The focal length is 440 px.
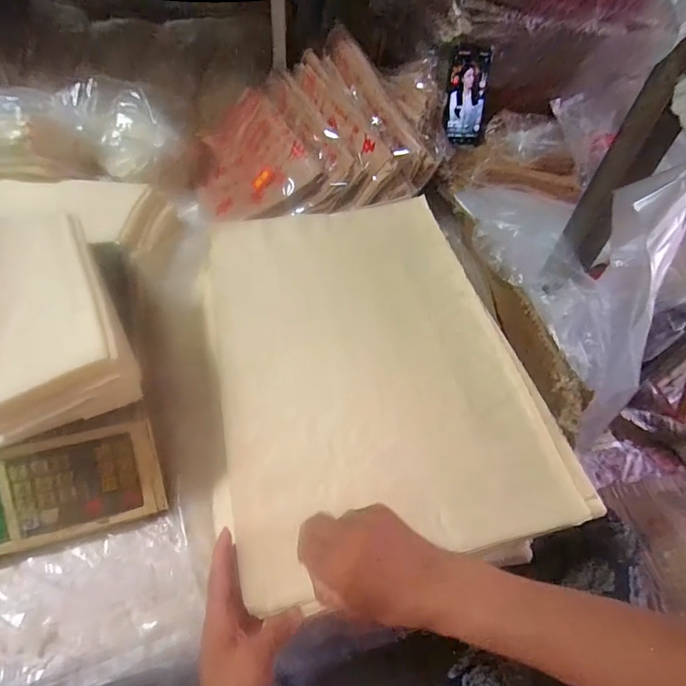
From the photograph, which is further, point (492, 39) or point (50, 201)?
point (492, 39)

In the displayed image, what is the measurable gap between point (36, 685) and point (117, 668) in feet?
0.209

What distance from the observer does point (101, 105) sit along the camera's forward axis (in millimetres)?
728

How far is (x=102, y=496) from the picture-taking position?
42.4cm

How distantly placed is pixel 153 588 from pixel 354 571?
0.783 ft

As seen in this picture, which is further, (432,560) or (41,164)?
(41,164)

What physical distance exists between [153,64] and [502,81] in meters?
0.670

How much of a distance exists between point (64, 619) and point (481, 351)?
499mm

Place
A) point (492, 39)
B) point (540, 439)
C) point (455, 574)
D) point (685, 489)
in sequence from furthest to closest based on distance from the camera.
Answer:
point (685, 489) > point (492, 39) > point (540, 439) > point (455, 574)

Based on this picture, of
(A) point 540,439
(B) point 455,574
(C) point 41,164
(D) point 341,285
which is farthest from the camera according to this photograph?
(C) point 41,164

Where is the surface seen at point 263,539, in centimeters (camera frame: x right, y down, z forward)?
(-7.2, 17.9, 40.0)

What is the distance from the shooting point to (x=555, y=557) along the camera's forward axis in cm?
53.3

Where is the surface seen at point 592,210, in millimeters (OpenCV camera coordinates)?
(272, -145, 479)

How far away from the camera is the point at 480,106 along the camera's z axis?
79.2 cm

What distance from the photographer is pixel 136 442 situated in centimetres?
43.7

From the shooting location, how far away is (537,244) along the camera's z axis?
0.543m

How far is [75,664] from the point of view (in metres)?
0.382

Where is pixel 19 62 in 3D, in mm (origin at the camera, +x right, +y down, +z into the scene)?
(-595, -517, 809)

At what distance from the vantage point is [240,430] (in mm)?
441

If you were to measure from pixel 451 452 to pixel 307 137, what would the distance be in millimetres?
558

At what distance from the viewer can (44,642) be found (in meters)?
0.386

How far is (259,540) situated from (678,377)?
1.261m
